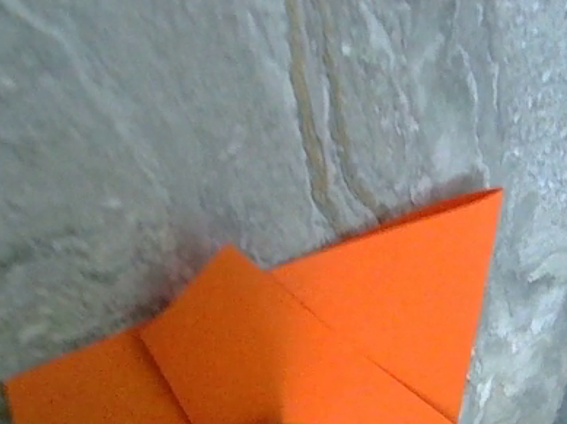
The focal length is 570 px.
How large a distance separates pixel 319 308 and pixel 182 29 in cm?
4.8

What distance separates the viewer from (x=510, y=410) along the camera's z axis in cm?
17.6

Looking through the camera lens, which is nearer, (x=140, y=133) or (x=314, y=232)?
(x=140, y=133)

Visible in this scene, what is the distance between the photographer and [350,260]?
0.302 ft

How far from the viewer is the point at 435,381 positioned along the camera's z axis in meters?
0.122

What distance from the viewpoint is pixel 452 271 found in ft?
0.377

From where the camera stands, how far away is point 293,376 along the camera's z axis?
0.088 m

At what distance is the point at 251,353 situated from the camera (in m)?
0.081

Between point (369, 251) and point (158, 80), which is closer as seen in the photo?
point (158, 80)

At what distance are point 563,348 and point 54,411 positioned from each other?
7.32 inches

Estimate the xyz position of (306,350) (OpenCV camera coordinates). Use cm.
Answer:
(0.4, 2.2, 8.9)

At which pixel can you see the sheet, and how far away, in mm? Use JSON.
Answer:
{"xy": [289, 328], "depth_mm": 85}

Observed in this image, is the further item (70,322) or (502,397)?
(502,397)

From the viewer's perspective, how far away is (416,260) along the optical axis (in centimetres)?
10.5

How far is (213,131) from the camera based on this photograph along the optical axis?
67 mm

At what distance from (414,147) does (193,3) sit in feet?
0.165

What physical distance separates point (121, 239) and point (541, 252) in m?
0.129

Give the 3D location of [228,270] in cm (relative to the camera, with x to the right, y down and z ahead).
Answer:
(-0.7, 0.8, 7.4)
